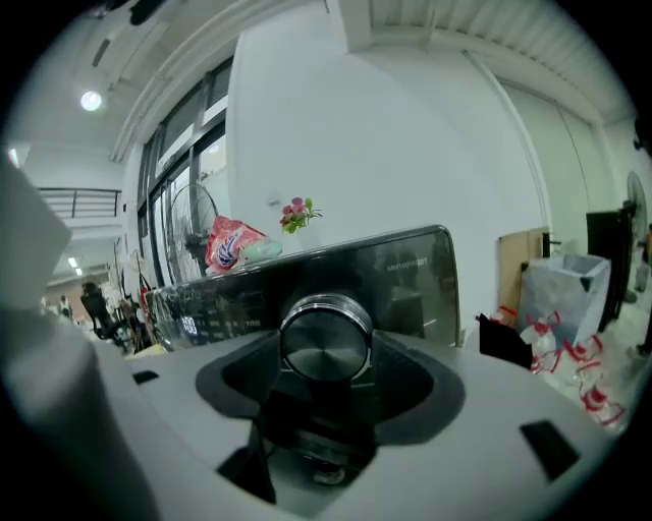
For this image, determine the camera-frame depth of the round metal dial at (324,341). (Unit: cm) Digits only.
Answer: 9.1
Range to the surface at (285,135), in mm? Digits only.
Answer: 863
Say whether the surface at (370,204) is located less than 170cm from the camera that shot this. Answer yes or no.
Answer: yes
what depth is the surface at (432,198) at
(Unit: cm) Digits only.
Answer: 72.1
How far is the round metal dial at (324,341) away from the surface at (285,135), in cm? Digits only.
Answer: 120.2
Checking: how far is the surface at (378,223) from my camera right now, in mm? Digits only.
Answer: 811
